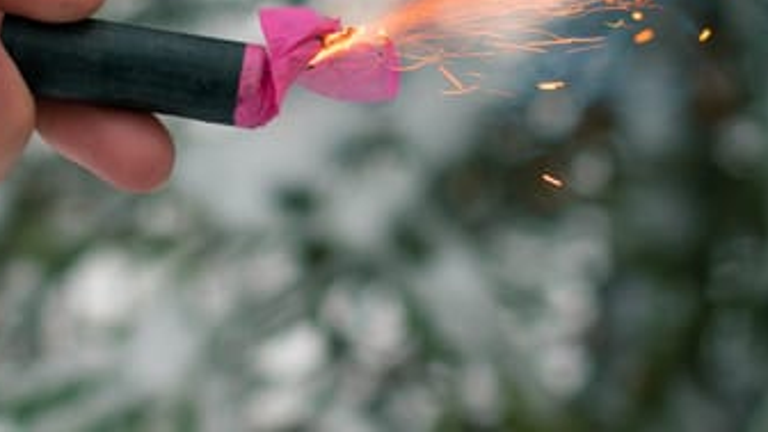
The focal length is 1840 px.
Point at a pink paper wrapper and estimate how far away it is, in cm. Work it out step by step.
Location: (300, 69)
Edges: (243, 69), (396, 60)
Apparent size = sqrt((396 - 243)^2 + (69 - 60)^2) = 153 px
Physical size: about 3.0 cm
Depth = focal length * physical size / apparent size = 1840 * 3.0 / 153 = 36.1 cm
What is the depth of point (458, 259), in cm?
49.5
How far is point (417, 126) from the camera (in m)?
0.50
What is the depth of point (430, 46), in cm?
41.4
